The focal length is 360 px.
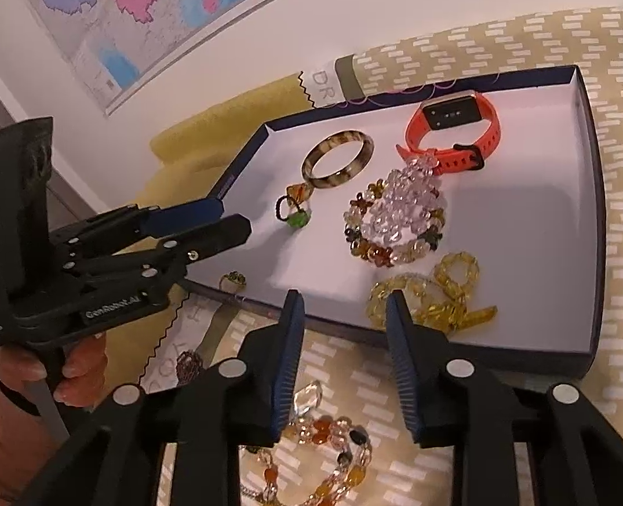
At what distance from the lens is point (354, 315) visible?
0.19m

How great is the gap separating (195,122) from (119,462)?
553 mm

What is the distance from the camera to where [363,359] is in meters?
0.17

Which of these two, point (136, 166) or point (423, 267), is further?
point (136, 166)

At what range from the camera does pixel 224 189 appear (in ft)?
1.07

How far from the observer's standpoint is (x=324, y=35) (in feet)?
1.06

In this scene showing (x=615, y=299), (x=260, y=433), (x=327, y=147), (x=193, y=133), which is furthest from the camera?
(x=193, y=133)

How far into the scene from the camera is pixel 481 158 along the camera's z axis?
0.19 m

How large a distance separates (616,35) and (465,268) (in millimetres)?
233

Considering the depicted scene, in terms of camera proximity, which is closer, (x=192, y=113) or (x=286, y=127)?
(x=286, y=127)

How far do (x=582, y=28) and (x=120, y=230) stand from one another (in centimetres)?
37.2

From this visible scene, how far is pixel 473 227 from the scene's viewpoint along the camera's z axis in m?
0.18

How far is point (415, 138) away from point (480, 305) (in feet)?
0.44

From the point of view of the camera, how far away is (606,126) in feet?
0.50

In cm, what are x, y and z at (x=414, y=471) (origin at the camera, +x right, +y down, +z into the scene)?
(4.0, 9.2, 12.4)

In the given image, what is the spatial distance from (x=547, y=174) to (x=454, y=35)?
16.6 centimetres

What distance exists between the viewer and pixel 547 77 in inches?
6.81

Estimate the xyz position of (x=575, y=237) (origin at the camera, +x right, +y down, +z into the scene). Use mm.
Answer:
(126, -4, 138)

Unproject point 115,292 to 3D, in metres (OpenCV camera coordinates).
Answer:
(-0.085, 0.019, 0.137)

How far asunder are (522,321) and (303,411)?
11.3 cm

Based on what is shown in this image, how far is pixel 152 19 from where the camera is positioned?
1.305 feet

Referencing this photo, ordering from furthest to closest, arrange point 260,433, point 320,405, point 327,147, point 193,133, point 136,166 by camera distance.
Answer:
point 136,166 > point 193,133 > point 327,147 > point 320,405 > point 260,433

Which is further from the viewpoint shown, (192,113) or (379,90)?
(192,113)
